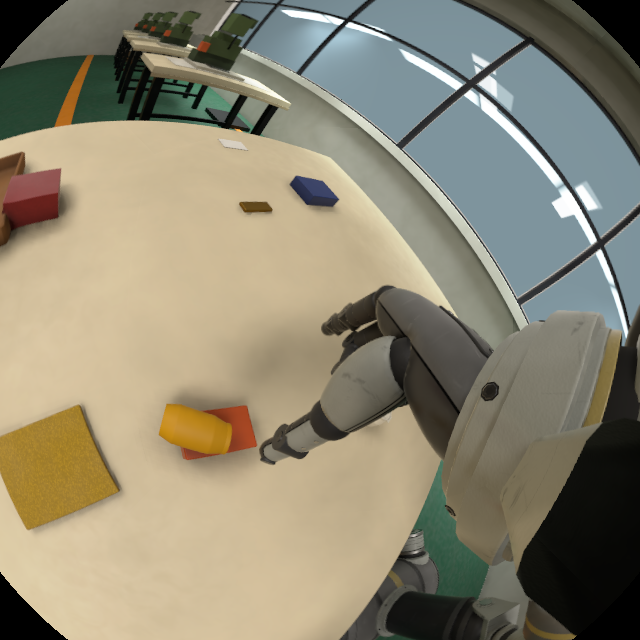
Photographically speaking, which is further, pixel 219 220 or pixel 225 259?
pixel 219 220

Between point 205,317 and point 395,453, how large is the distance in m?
0.37

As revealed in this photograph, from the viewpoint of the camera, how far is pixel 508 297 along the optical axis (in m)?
1.82

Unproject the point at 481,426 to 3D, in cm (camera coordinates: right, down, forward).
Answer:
(3.0, 2.0, 3.5)

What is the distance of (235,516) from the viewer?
187 mm

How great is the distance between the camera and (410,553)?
52.7cm

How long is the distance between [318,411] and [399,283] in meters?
0.68

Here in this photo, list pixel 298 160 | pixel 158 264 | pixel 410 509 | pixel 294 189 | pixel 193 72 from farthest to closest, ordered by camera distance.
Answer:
pixel 193 72 > pixel 298 160 > pixel 294 189 > pixel 410 509 > pixel 158 264

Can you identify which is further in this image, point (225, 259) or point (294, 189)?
point (294, 189)

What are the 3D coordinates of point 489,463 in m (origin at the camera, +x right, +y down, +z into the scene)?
(0.028, 0.023, 0.028)

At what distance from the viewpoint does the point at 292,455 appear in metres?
0.10

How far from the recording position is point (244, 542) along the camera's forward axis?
0.17m

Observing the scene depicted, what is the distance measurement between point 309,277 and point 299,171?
0.49 m

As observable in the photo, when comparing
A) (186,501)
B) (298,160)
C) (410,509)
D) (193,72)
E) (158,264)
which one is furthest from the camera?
(193,72)

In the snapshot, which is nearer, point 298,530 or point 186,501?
point 186,501

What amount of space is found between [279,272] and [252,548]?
402 mm

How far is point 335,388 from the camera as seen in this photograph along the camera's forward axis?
84mm

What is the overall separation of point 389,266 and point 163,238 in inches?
24.48

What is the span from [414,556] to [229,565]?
0.79m

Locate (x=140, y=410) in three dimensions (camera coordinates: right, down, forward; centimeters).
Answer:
(-17.9, 9.0, 18.8)

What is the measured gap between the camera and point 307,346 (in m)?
0.37

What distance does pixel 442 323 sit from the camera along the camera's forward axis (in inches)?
2.81

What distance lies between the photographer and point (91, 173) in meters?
0.24
